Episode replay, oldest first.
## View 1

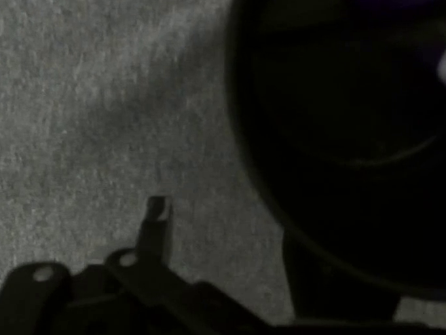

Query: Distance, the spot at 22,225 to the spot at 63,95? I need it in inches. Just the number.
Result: 2.4
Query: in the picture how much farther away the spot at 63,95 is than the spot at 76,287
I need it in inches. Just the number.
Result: 3.1
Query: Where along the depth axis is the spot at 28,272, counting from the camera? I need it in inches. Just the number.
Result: 4.1
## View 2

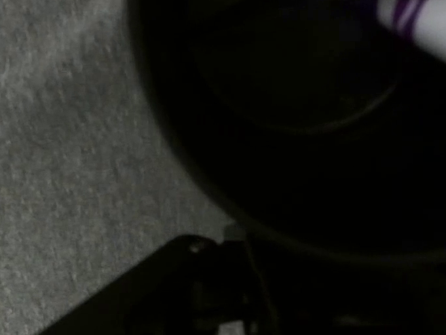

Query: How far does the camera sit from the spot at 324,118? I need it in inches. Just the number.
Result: 6.6
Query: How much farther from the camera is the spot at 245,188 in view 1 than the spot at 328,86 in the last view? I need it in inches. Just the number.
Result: 1.2
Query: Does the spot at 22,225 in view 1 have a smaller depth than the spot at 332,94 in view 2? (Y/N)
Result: N.
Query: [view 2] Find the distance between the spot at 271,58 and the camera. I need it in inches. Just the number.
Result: 6.4
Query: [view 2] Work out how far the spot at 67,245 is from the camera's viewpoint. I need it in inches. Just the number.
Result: 7.7
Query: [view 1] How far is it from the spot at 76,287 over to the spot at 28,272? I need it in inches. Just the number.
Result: 0.5
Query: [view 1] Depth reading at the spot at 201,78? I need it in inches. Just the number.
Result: 7.3
